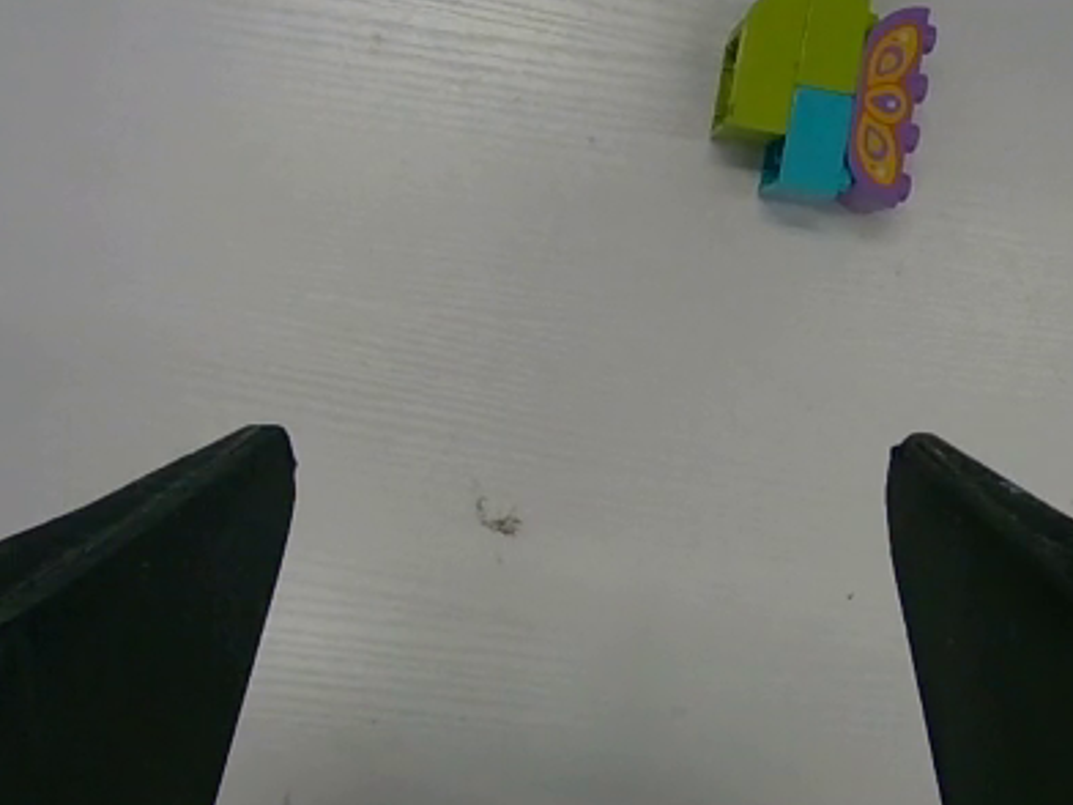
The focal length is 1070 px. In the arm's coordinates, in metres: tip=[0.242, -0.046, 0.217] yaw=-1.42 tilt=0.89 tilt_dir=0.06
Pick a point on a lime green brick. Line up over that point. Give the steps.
Lime green brick: at (841, 15)
Spot straight below the gripper: (535, 387)
Error right in the picture ≈ 0.091 m
Error up in the picture ≈ 0.115 m
Picture right, in the arm's axes = (cos(yaw), sin(yaw)) = (cos(-1.42), sin(-1.42)) = (0.150, -0.989)
Picture up, in the arm's axes = (-sin(yaw), cos(yaw)) = (0.989, 0.150)
Move = error right × picture right + error up × picture up = 0.091 × (0.150, -0.989) + 0.115 × (0.989, 0.150) = (0.127, -0.073) m
Target = tip + move = (0.242, -0.046) + (0.127, -0.073) = (0.369, -0.119) m
Length of the move = √(0.127² + (-0.073)²) = 0.146 m
Already lined up (within 0.02 m)? 0.146 ≥ 0.02, so no
